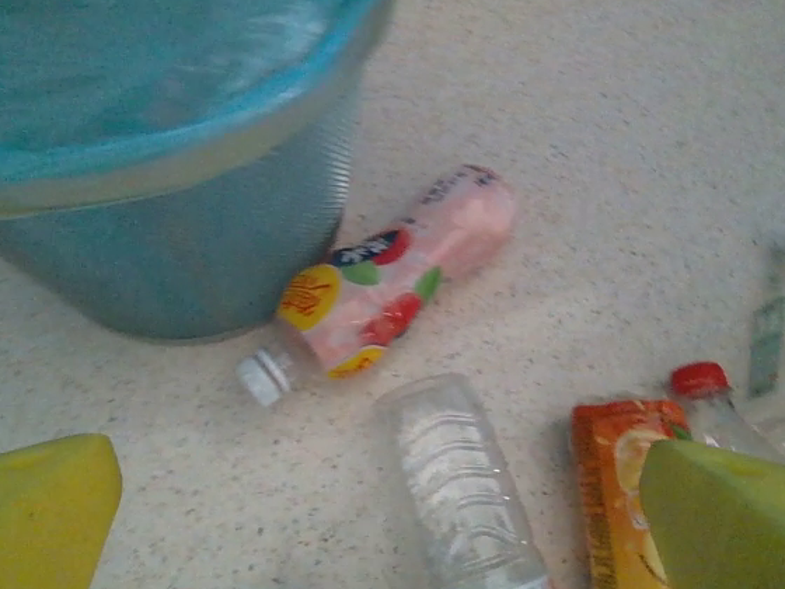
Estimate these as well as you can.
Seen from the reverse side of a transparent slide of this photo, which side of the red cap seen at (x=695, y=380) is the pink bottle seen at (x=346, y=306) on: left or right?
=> right
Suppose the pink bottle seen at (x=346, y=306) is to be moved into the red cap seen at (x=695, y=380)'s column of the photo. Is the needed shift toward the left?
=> no
